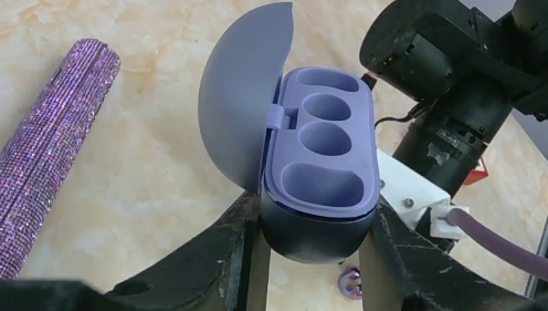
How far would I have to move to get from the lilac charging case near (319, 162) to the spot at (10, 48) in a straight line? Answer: The estimated distance from the spot at (10, 48) to the lilac charging case near (319, 162) is 33.0 cm.
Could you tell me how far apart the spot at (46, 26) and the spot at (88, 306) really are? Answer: As the crow flies, the spot at (46, 26) to the spot at (88, 306) is 40.0 cm.
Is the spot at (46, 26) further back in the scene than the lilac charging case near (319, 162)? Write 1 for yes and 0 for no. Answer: 1
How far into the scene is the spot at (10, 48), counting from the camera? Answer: The spot at (10, 48) sits 35.9 cm from the camera.
